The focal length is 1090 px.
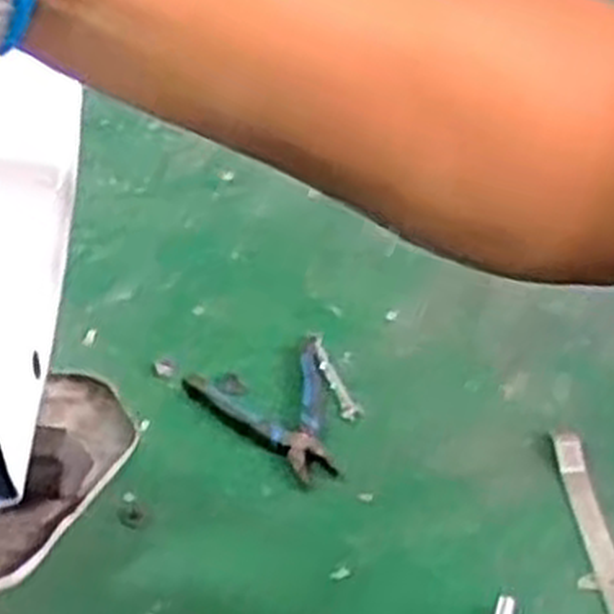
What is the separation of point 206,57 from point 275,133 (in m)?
0.033

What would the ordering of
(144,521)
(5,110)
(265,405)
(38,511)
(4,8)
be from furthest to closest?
1. (265,405)
2. (144,521)
3. (38,511)
4. (5,110)
5. (4,8)

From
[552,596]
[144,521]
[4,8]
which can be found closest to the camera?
[4,8]

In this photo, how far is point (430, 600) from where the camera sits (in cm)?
87.5

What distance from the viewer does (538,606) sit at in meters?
0.861

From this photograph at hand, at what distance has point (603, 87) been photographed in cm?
31.1

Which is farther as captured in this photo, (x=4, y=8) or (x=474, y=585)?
(x=474, y=585)

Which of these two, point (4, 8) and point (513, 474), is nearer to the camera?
point (4, 8)

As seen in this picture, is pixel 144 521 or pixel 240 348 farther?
pixel 240 348

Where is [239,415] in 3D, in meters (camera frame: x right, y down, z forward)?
(-0.064, 0.103, 1.055)

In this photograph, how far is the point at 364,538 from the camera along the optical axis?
93.0 centimetres

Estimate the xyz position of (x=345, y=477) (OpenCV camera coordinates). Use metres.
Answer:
(0.035, 0.155, 1.005)

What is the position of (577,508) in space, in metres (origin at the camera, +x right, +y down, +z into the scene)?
(0.230, 0.171, 0.937)

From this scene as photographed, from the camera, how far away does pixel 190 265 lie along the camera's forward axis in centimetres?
128.8

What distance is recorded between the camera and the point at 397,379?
3.649 feet

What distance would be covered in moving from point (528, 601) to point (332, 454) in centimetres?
23.6

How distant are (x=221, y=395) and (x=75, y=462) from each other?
1.570 ft

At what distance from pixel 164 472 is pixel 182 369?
0.482 feet

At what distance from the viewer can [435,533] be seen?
3.032ft

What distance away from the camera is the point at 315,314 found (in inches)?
47.21

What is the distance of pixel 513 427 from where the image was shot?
1045 millimetres

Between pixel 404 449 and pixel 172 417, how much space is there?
230 millimetres

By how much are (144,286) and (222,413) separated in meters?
0.317
